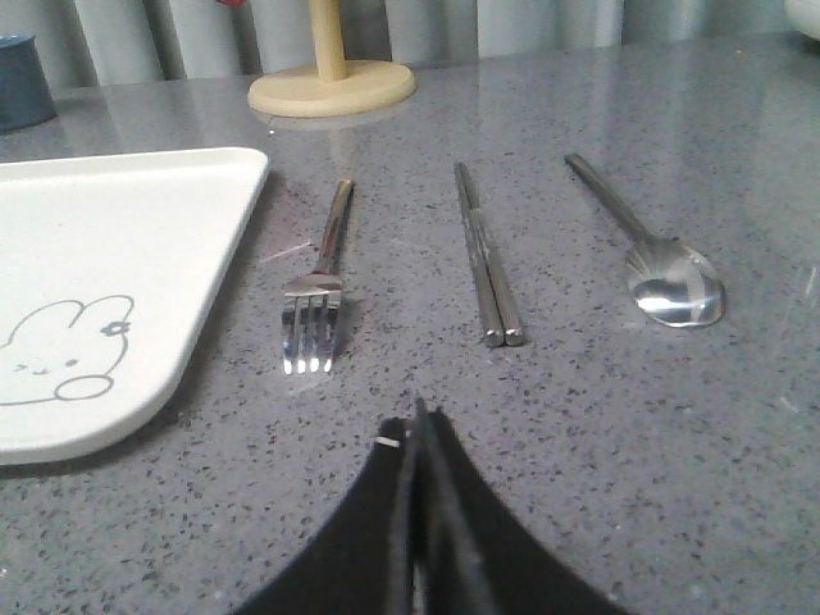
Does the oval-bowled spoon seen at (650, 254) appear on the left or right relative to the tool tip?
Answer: right
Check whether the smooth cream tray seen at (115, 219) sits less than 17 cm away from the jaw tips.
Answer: No.
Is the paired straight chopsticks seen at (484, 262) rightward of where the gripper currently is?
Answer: Yes.
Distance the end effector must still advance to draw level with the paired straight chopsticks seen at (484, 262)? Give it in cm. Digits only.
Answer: 17.9
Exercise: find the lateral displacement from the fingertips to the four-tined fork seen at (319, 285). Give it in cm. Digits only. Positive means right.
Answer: -3.9
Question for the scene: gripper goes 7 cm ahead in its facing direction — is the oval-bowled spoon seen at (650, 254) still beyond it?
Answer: Yes.
